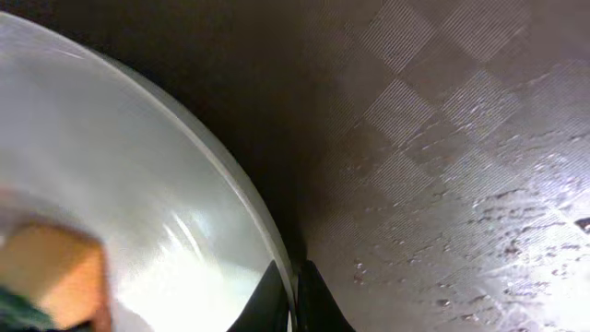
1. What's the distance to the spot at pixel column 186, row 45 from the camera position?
About 8.4cm.
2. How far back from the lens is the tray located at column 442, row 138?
About 7.4cm.
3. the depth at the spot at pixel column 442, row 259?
About 8.6cm.
